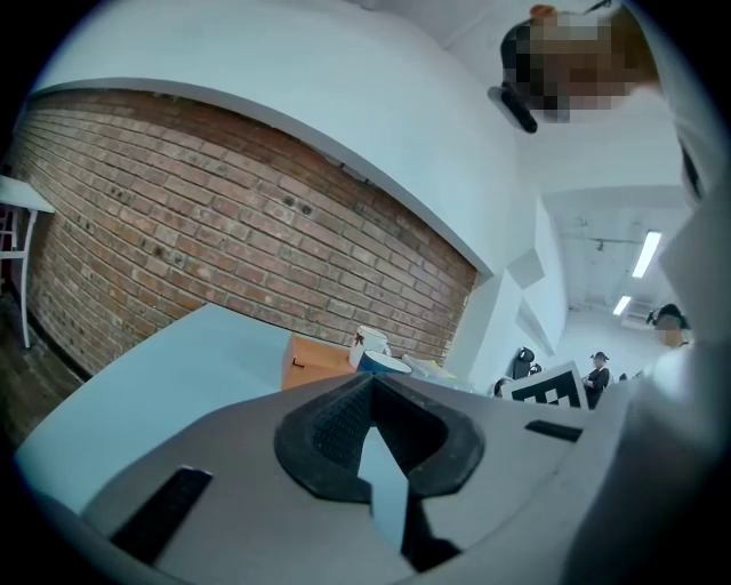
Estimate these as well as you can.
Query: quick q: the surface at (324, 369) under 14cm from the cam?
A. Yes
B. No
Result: B.
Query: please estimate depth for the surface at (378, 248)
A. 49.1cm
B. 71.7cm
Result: B.
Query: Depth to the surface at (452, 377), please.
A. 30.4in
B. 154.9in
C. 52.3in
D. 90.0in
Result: A.
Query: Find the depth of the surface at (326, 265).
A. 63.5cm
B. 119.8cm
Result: A.
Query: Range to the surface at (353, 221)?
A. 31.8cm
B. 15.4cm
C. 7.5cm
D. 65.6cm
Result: D.
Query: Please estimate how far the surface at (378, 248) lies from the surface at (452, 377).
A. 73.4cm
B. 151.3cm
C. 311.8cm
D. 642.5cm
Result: A.
